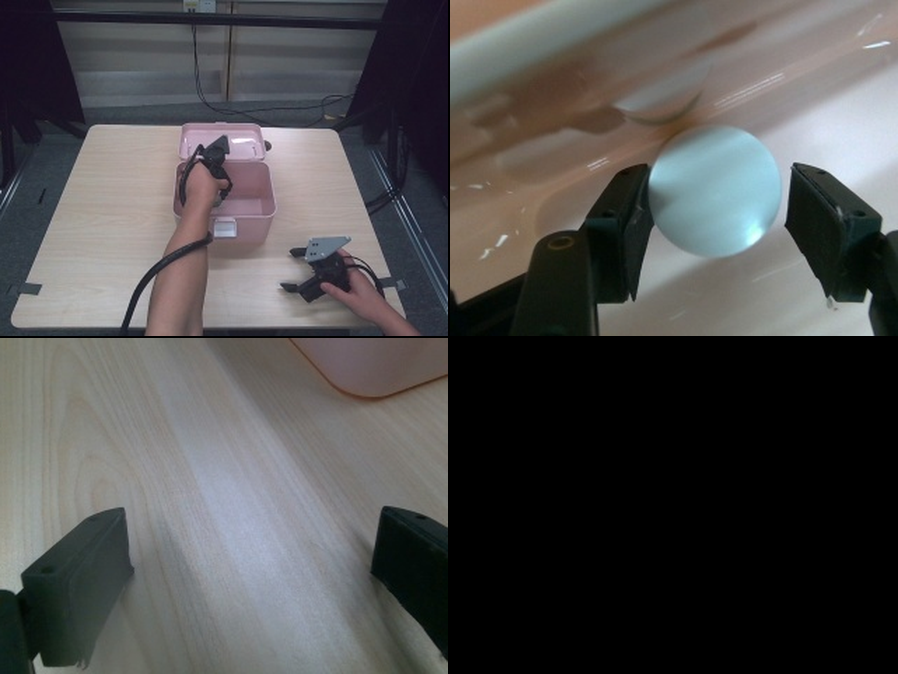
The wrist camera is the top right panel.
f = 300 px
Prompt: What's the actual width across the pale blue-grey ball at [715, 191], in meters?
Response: 0.039 meters.

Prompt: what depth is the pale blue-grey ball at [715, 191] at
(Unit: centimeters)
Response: 8.9 centimeters.

